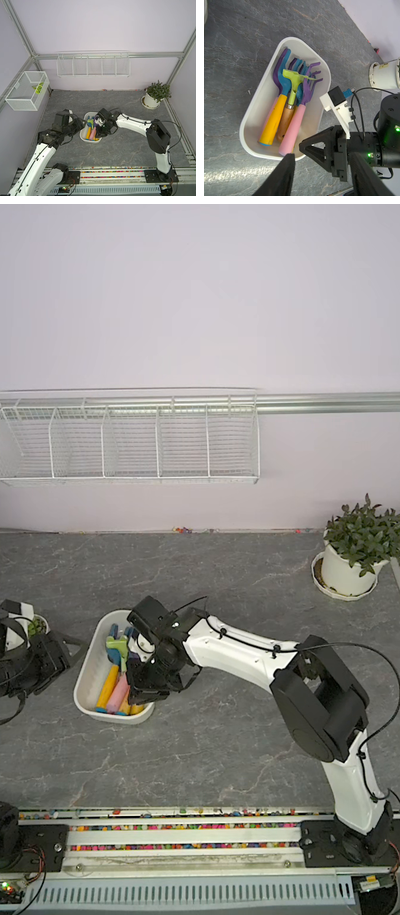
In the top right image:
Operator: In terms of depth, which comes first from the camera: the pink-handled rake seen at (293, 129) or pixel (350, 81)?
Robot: the pink-handled rake seen at (293, 129)
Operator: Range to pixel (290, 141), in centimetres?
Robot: approx. 23.8 centimetres
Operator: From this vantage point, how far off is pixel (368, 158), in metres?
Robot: approx. 0.165 metres
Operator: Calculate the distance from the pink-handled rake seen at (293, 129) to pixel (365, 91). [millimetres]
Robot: approx. 475 millimetres
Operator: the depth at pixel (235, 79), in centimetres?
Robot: approx. 25.6 centimetres
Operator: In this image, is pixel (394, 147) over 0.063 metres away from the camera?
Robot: yes
